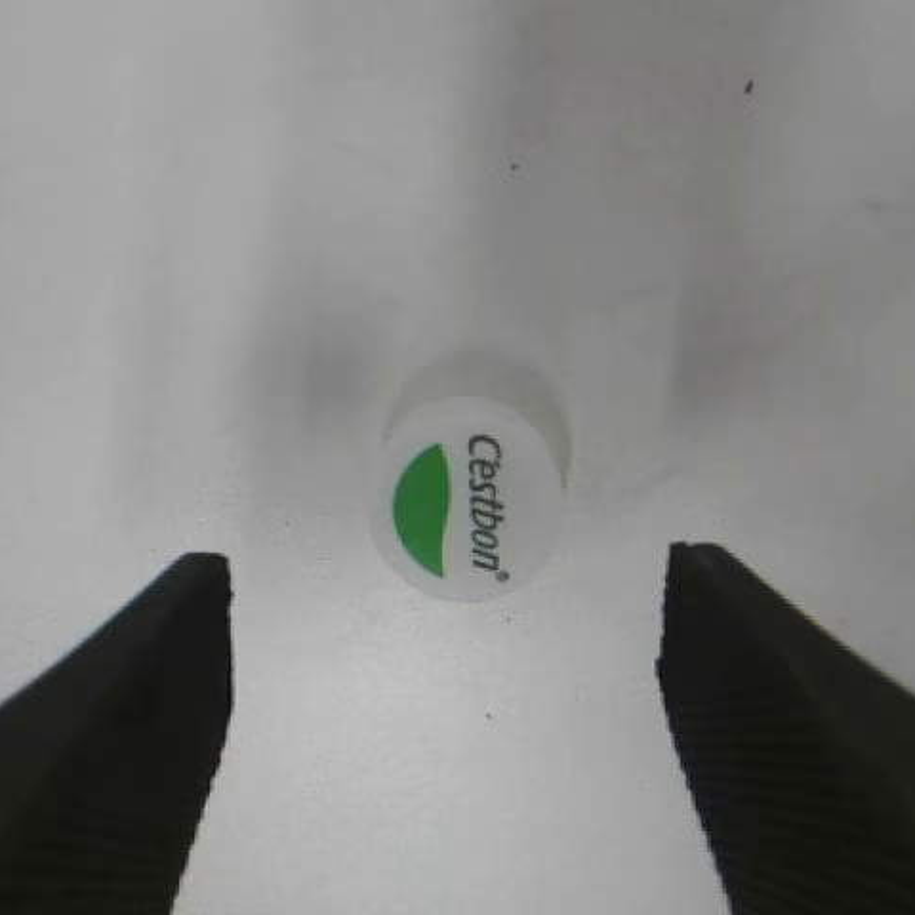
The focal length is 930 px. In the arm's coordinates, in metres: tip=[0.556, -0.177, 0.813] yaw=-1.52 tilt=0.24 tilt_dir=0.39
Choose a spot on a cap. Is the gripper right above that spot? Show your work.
Cap: pixel (469, 496)
Spot straight below the gripper: (458, 561)
Gap right in the picture ≈ 0.001 m
Gap up in the picture ≈ 0.009 m
Picture right, in the arm's axes = (cos(yaw), sin(yaw)) = (cos(-1.52), sin(-1.52)) = (0.051, -0.999)
Picture up, in the arm's axes = (-sin(yaw), cos(yaw)) = (0.999, 0.051)
Move = gap right * picture right + gap up * picture up = 0.001 * (0.051, -0.999) + 0.009 * (0.999, 0.051) = (0.009, -0.001) m
Target = tip + move = (0.556, -0.177) + (0.009, -0.001) = (0.565, -0.178) m
Length of the move = sqrt(0.009^2 + (-0.001)^2) = 0.009 m
Lined up (within 0.02 m)? 0.009 < 0.02, so yes
